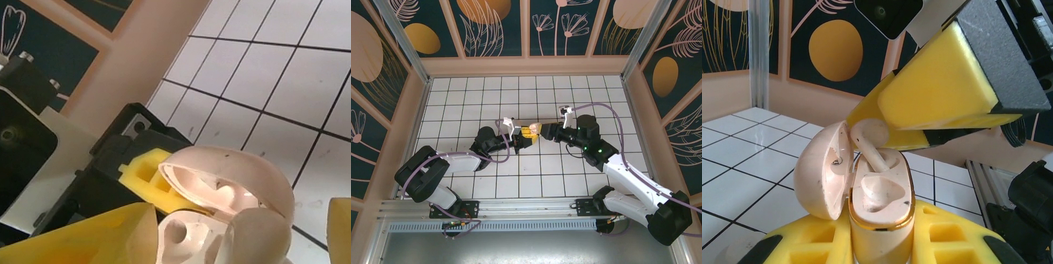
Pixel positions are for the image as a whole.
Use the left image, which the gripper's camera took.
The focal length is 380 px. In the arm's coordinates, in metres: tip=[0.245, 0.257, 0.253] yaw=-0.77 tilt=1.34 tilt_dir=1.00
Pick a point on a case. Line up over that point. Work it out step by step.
Case: at (180, 244)
Spot straight below the gripper: (248, 224)
Error right in the image ≈ -0.034 m
Error up in the image ≈ 0.008 m (as if seen from straight overhead; perspective puts the point's pixel below the landing spot)
Image right, in the arm's axes = (cos(yaw), sin(yaw)) = (cos(-0.77), sin(-0.77)) = (0.718, -0.696)
Image up, in the arm's axes = (-sin(yaw), cos(yaw)) = (0.696, 0.718)
Move = error right × image right + error up × image up = -0.034 × (0.718, -0.696) + 0.008 × (0.696, 0.718) = (-0.019, 0.029) m
New position = tip + move = (0.245, 0.257) + (-0.019, 0.029) = (0.226, 0.286) m
Distance to move = √((-0.019)² + 0.029²) = 0.035 m
Lined up before moving (within 0.02 m)? 0.035 ≥ 0.02, so no
